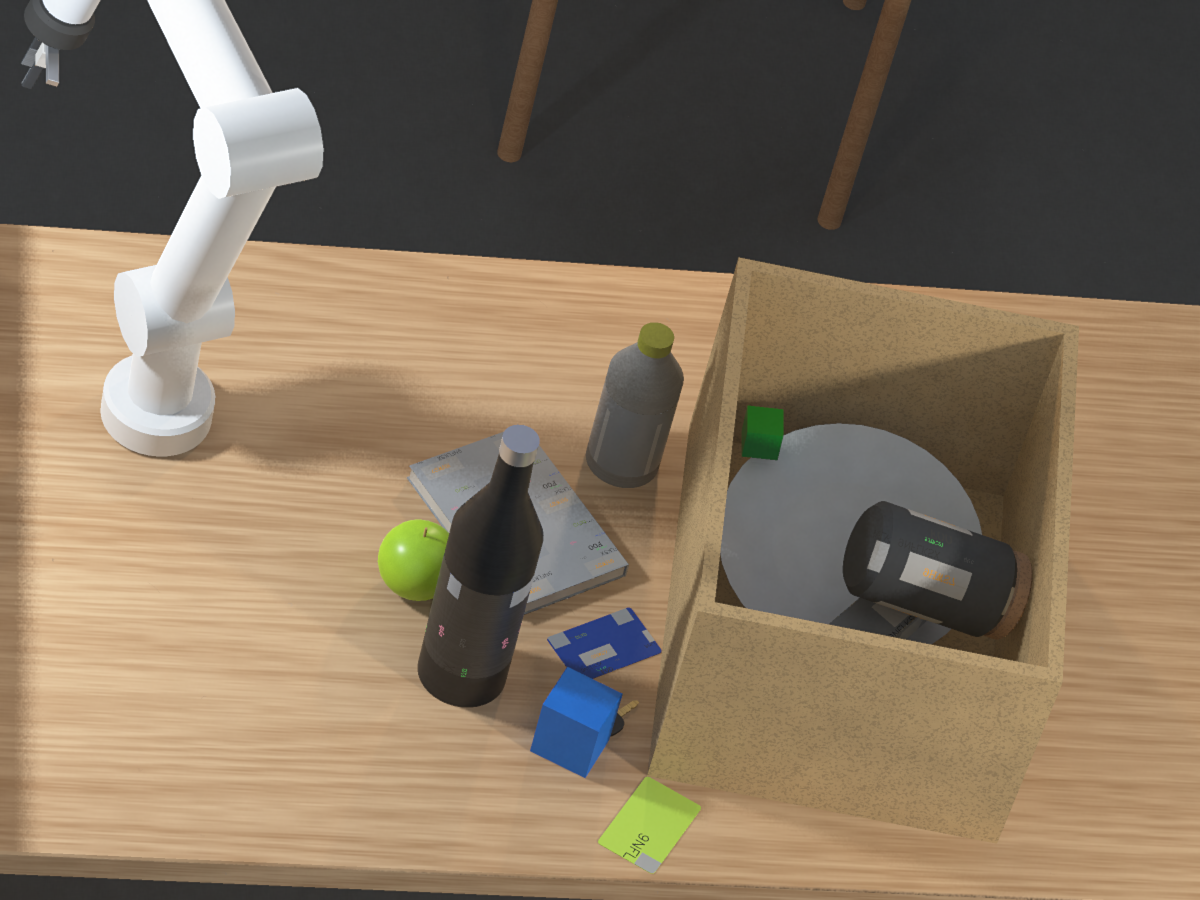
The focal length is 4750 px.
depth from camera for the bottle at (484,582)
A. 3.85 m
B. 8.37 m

A.

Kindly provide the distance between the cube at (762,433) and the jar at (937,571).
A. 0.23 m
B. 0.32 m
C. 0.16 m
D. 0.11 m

A.

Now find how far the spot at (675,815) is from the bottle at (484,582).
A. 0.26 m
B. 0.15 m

A.

